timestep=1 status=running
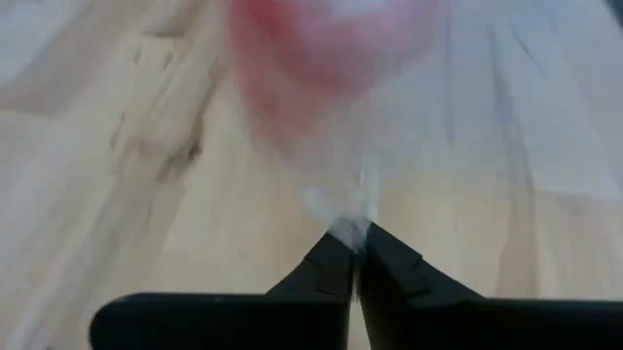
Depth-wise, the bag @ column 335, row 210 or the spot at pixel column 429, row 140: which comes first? the bag @ column 335, row 210
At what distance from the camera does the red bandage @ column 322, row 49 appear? 22.3 cm
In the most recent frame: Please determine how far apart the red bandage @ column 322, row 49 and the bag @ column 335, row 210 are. 12.6 cm
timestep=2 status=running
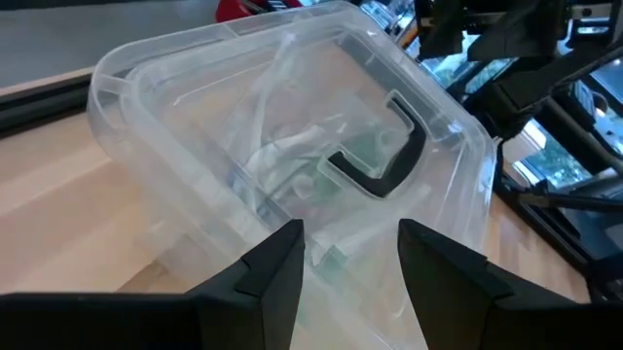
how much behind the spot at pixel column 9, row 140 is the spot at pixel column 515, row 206 38.6 cm
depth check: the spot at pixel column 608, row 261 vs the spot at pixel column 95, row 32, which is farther the spot at pixel column 95, row 32
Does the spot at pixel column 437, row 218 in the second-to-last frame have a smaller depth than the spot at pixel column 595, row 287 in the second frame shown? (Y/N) Y
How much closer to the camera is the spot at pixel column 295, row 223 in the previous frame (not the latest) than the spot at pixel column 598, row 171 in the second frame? 69.6 cm
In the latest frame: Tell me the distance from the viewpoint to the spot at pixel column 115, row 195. 25.9 cm
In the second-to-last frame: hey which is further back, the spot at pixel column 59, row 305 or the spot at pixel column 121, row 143 the spot at pixel column 121, row 143
